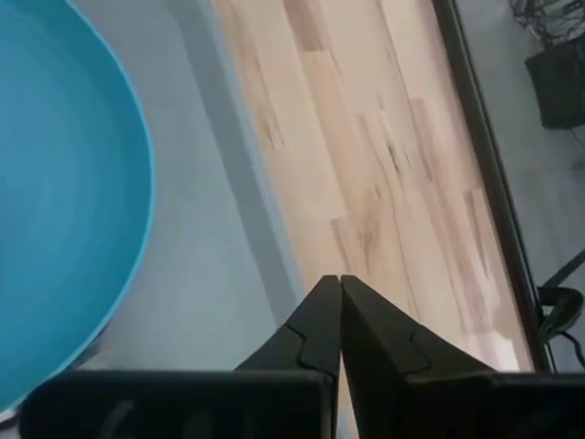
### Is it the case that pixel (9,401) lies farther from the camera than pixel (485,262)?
no

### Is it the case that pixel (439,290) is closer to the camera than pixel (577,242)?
yes

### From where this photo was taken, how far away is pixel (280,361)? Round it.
It's 0.06 meters away.

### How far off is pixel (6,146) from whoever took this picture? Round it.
I'd estimate 0.21 meters.

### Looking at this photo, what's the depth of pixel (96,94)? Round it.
Maybe 0.23 meters.

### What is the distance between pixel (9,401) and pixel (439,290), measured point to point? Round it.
About 0.36 meters.

